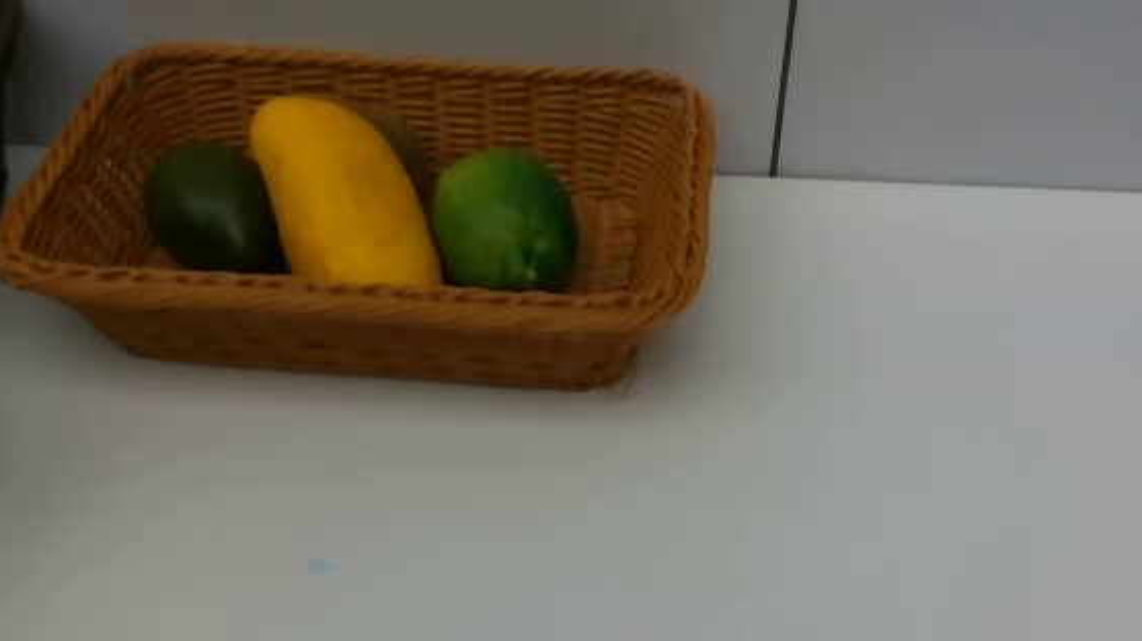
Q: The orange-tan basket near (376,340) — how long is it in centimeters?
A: roughly 28.5 centimeters
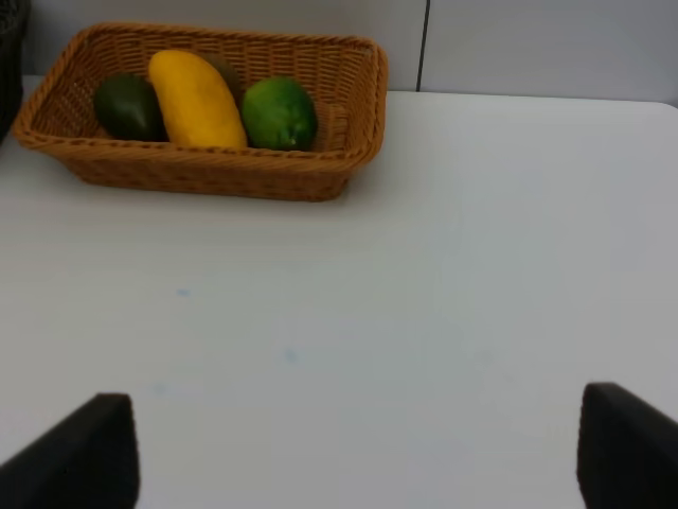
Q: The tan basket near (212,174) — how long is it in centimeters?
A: roughly 28.5 centimeters
